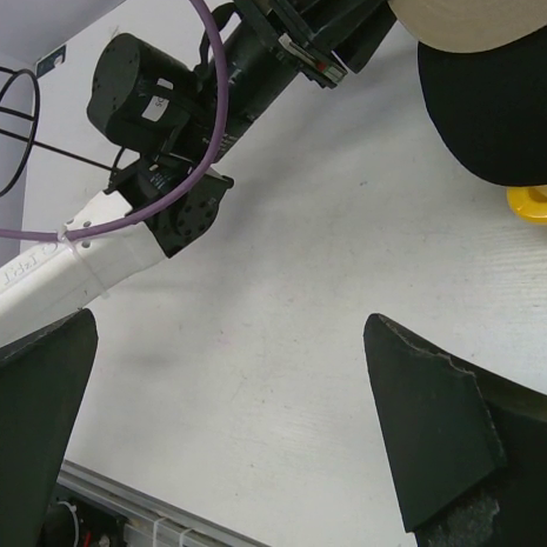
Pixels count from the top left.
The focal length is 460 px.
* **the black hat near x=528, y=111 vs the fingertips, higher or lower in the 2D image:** higher
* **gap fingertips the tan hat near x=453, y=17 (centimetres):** 23.6
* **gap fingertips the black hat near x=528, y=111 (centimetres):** 21.7
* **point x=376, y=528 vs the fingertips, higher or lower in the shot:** lower
